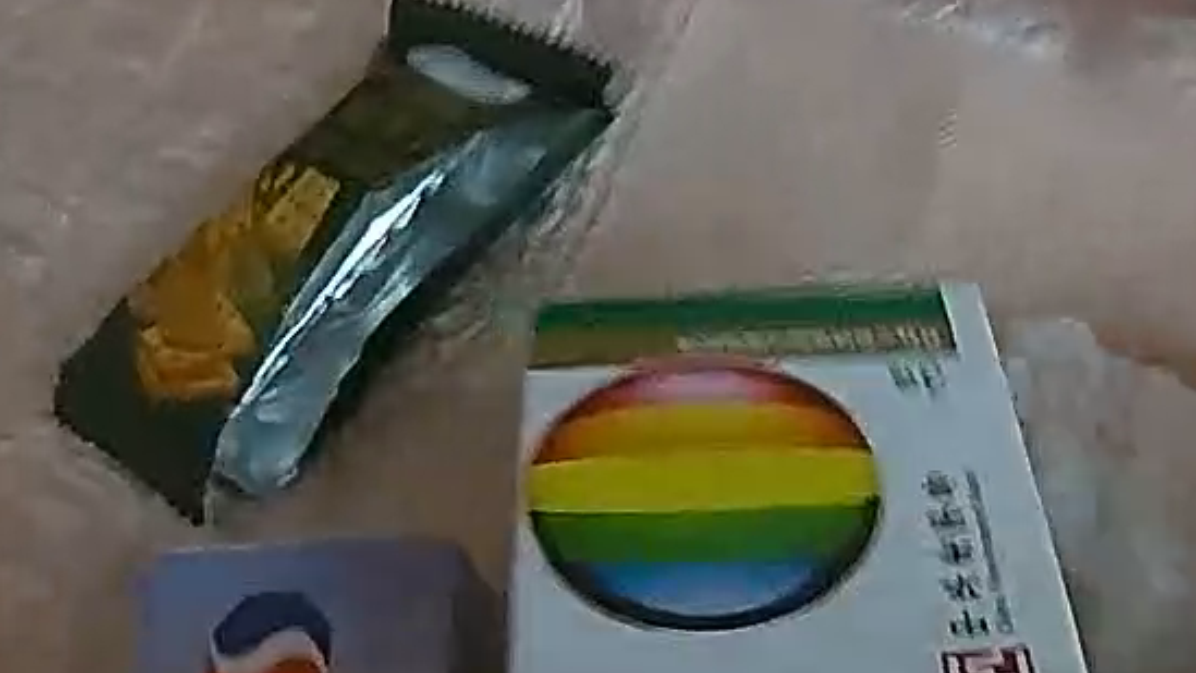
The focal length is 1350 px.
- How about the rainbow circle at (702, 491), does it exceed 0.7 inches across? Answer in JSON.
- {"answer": true}
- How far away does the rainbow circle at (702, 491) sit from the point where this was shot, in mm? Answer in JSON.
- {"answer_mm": 125}
